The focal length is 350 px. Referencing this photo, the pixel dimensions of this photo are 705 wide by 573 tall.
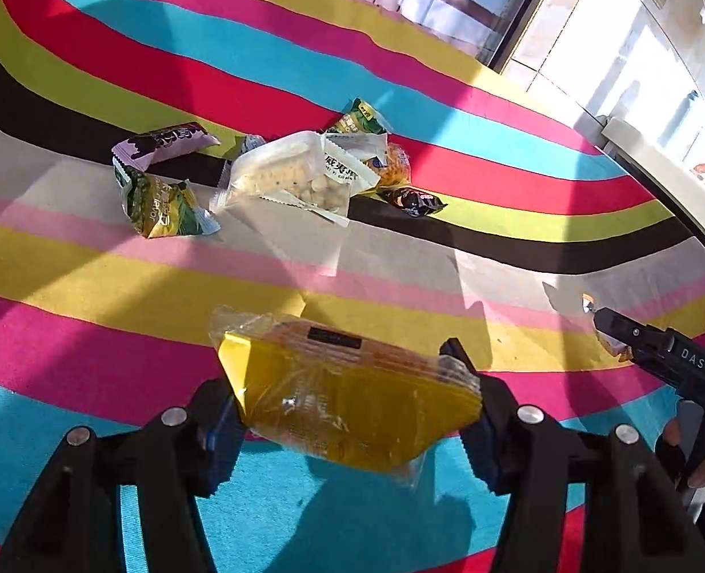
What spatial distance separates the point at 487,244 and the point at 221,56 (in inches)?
13.08

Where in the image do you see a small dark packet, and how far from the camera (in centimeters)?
[415, 201], 30.0 centimeters

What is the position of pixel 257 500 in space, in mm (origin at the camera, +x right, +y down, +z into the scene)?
(-35, 80, 110)

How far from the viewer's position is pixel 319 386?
0.086 meters

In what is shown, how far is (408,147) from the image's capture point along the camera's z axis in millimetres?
367

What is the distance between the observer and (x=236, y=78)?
28.6 cm

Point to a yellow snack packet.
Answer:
(331, 374)

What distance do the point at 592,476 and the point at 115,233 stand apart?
22.9 centimetres

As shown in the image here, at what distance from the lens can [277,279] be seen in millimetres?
193

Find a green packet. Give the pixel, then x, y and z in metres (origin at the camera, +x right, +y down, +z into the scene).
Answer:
(161, 206), at (-0.104, -0.042, 0.168)

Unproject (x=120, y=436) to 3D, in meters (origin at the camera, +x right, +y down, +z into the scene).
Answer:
(-0.060, 0.041, 0.071)

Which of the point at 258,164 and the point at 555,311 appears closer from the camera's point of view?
the point at 258,164

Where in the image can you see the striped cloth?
(40,283)

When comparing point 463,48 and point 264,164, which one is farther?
point 463,48

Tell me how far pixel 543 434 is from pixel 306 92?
0.351m

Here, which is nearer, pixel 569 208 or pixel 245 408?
pixel 245 408

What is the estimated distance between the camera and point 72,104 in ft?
0.612

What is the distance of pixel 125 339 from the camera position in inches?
5.07

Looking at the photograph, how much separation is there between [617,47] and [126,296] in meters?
0.812

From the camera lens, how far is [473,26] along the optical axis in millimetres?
625

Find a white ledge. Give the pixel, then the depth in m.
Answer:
(640, 158), 0.454 m

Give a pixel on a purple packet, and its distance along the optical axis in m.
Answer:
[165,144], 0.209 m

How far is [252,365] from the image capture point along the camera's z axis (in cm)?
8.8
